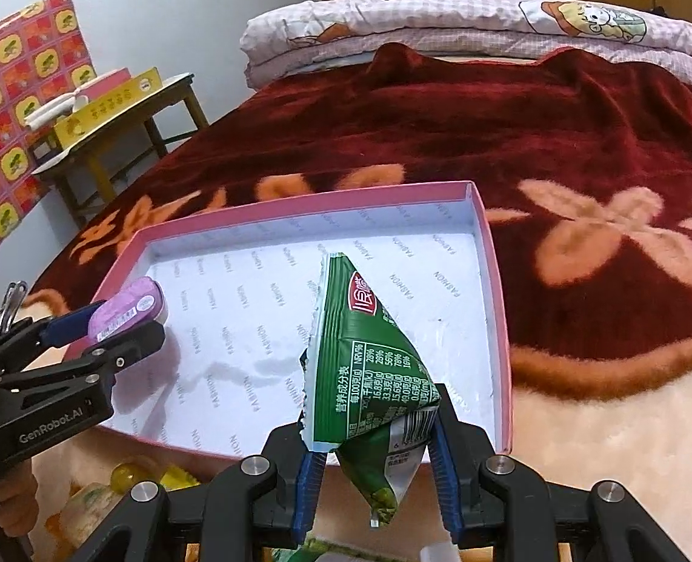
Q: Could you tell me how far apart the green packet near (374,371) and point (232,39) really are?
A: 2446 mm
Q: What depth does the camera see the green packet near (374,371) at?
A: 91 mm
Q: How far back from the lens is point (662,191)?
A: 236 mm
Q: Tell me the distance from the viewpoint to point (304,177).
A: 335 mm
